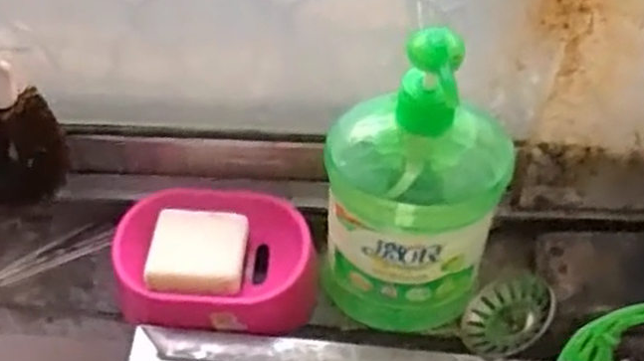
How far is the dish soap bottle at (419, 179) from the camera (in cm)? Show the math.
Edges: (419, 29), (419, 333)
True size ≈ 20.7 cm
Size in pixels = 333 − 29 = 304 px
Focal length ≈ 780 px
Distance from the camera = focal length × true size ÷ size in pixels = 780 × 20.7 ÷ 304 = 53.1 cm
